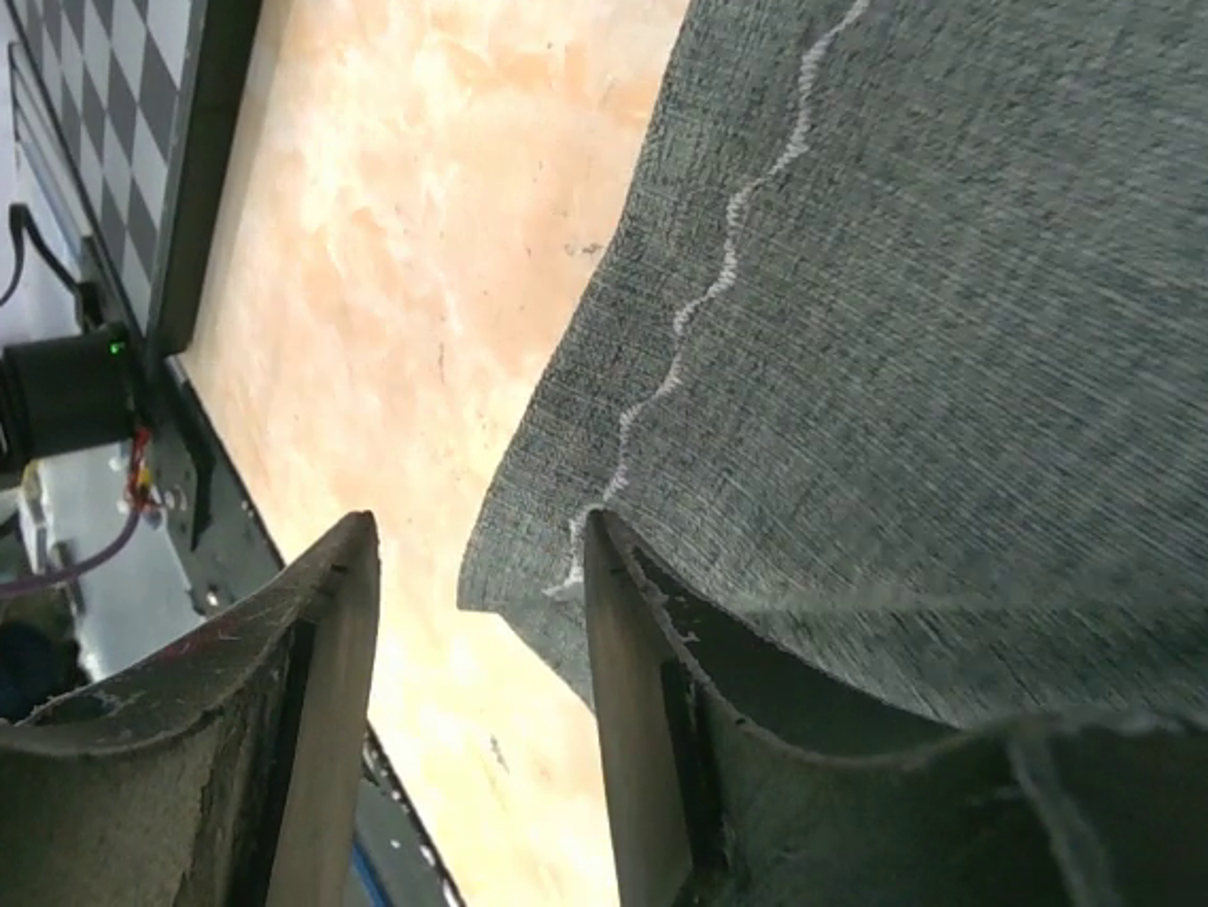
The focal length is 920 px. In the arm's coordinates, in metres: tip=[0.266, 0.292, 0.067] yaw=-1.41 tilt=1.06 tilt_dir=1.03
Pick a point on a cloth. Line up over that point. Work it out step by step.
Cloth: pixel (971, 387)
Spot straight below the gripper: (663, 478)
Error right in the image ≈ 0.054 m
Error up in the image ≈ 0.029 m
Image right, in the arm's axes = (cos(yaw), sin(yaw)) = (cos(-1.41), sin(-1.41)) = (0.160, -0.987)
Image up, in the arm's axes = (-sin(yaw), cos(yaw)) = (0.987, 0.160)
Move = error right · image right + error up · image up = 0.054 · (0.160, -0.987) + 0.029 · (0.987, 0.160) = (0.037, -0.049) m
Goal = tip + move = (0.266, 0.292) + (0.037, -0.049) = (0.303, 0.243) m
Distance to move = √(0.037² + (-0.049)²) = 0.061 m
Lined up before moving (within 0.02 m)? 0.061 ≥ 0.02, so no
